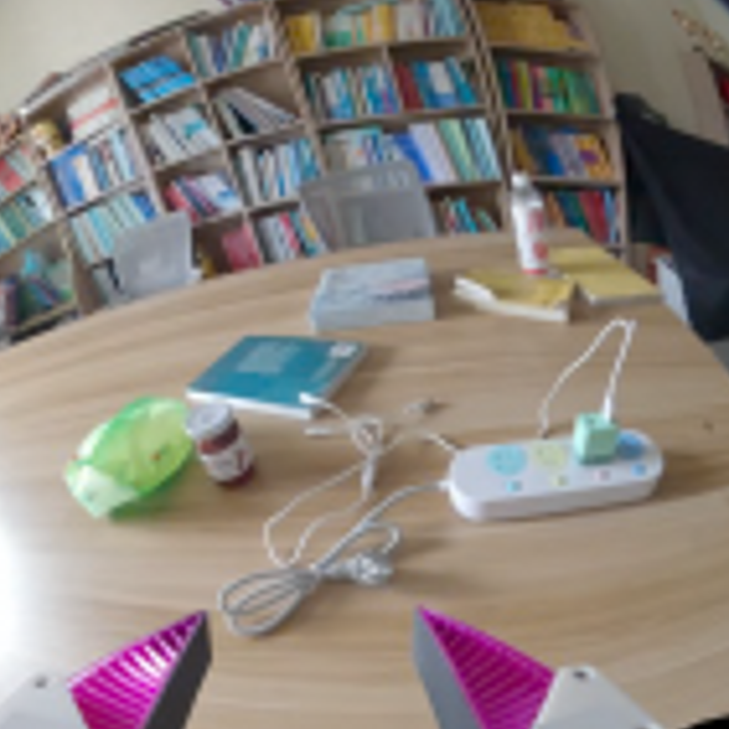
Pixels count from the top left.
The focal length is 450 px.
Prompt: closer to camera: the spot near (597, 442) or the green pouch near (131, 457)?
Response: The spot near (597, 442).

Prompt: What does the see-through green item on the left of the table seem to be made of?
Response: It seems to be made of thin translucent plastic.

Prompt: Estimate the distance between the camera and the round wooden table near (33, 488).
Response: 0.55 m.

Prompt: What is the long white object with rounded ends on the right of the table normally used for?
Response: Powering several electrical devices

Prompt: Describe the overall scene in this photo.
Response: A wood-patterned table holds books, a small jar, a bottle, a green item and some electrical gear with cables. Behind it are grey chairs and tall shelves packed with colourful books. Two gripper jaws with magenta inner surfaces show at the bottom edge.

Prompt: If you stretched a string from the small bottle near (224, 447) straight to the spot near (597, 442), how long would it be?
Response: 0.37 m.

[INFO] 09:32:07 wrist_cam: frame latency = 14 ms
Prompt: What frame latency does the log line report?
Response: 14 ms

